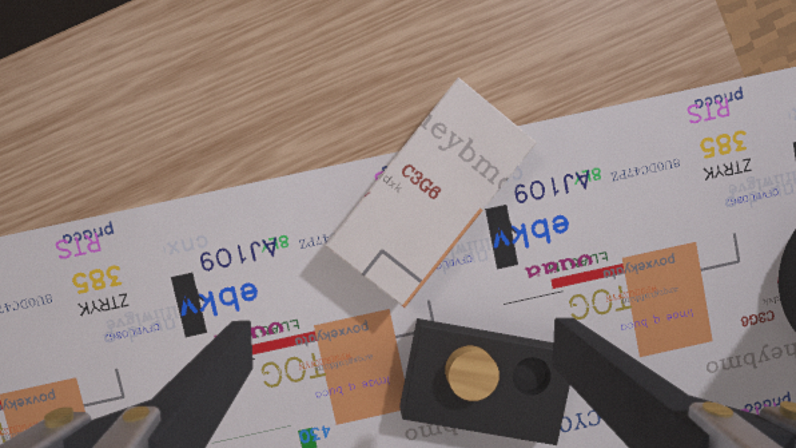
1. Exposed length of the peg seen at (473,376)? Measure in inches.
0.3 inches.
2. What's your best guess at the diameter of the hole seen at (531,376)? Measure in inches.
0.7 inches.
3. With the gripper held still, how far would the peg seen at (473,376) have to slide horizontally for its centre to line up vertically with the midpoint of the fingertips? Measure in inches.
2.0 inches.
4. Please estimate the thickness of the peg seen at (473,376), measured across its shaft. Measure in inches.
0.9 inches.
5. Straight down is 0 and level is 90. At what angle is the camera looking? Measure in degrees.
6 deg.
